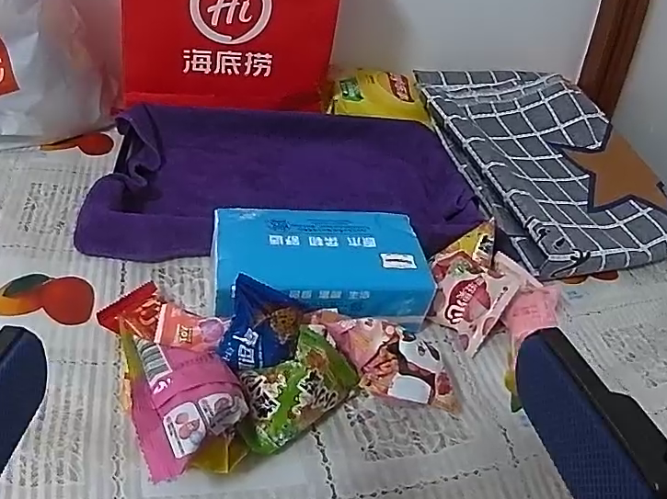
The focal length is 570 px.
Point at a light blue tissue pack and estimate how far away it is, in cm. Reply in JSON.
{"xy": [321, 268], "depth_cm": 38.1}
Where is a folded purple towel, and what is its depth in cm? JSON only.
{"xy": [275, 167], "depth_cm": 58.9}
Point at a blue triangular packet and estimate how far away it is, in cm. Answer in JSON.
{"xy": [261, 328], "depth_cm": 35.0}
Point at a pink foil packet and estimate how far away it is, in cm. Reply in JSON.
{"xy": [183, 406], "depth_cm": 26.9}
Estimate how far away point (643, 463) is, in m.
0.063
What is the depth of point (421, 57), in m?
0.753
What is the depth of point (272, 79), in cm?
61.2
